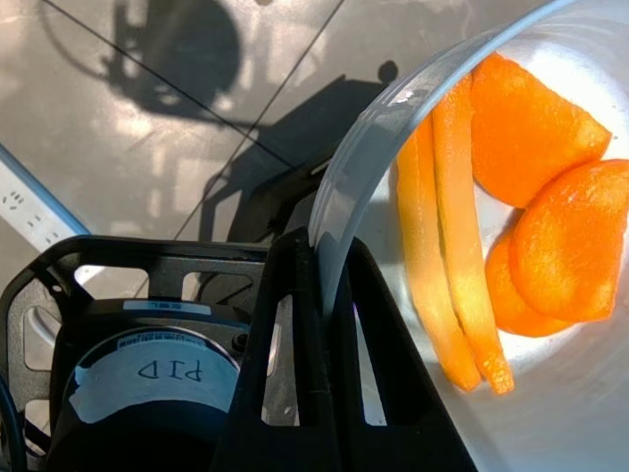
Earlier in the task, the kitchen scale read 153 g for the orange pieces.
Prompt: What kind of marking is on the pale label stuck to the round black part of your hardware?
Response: Handwritten letters

Prompt: I want the depth gap: how far behind the point at (129, 328) is the point at (279, 20)? Reply in plain English.
Response: Seen from the camera, the point at (279, 20) lies further off than the point at (129, 328) by about 0.443 m.

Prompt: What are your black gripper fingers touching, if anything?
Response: The rim of the translucent bowl

Prompt: How far off is the point at (279, 20) from the point at (100, 31)? Reply in plain English.
Response: Going straight from the point at (100, 31) to the point at (279, 20) covers 0.210 m.

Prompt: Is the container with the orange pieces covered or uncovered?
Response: Uncovered

Prompt: Could you work out the distance between the point at (219, 353) and the white power strip at (21, 199)? Reply in plain English.
Response: The point at (219, 353) and the white power strip at (21, 199) are 0.549 m apart.

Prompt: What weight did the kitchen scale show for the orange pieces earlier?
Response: 153 g

Prompt: How far do you reckon the point at (14, 236) is from the point at (16, 237)? Reply in plain English.
Response: Measured point to point, the point at (14, 236) and the point at (16, 237) are 0.003 m apart.

